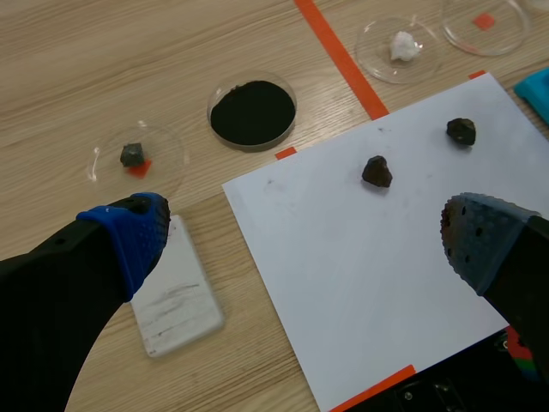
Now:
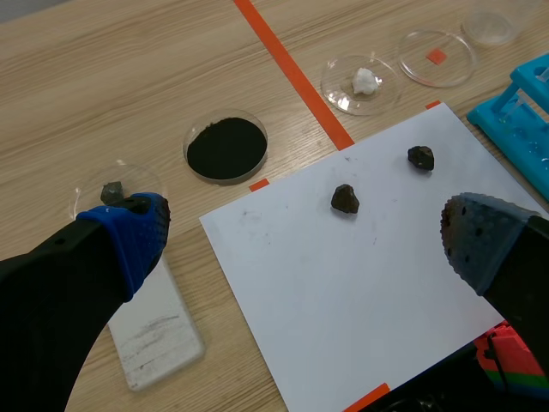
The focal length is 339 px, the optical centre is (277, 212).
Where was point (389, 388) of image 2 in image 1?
[416, 370]
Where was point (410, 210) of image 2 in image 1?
[446, 187]
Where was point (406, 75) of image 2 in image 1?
[448, 41]
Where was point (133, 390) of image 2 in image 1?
[151, 356]
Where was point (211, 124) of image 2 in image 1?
[236, 86]
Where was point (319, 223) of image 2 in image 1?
[348, 196]
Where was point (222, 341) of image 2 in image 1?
[243, 312]
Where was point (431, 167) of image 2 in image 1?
[472, 142]
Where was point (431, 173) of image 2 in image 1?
[471, 149]
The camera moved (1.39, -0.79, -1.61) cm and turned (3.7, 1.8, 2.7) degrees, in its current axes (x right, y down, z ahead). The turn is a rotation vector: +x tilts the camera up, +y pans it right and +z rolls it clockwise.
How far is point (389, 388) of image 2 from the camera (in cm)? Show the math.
Same point in image 1: (416, 370)
Lens distortion: small
Without the rotation = (416, 370) rotated by (-3.7, -1.8, -2.7) degrees = (416, 389)
Disparity in x = 416 - 389 = 27 px
Pixels from centre = 416 - 277 = 139 px
Depth = (focal length * move right - pixels from centre * move ahead) / disparity = (339 * 1.39 - 139 * (-1.61)) / 27 = (471.21 - (-223.79)) / 27 = 695 / 27 = 25.7 cm
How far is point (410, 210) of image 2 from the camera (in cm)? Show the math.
Same point in image 1: (446, 187)
Lens distortion: small
Without the rotation = (446, 187) rotated by (-3.7, -1.8, -2.7) degrees = (432, 202)
Disparity in x = 432 - 410 = 22 px
Pixels from centre = 432 - 277 = 155 px
Depth = (focal length * move right - pixels from centre * move ahead) / disparity = (339 * 1.39 - 155 * (-1.61)) / 22 = (471.21 - (-249.55)) / 22 = 720.76 / 22 = 32.8 cm
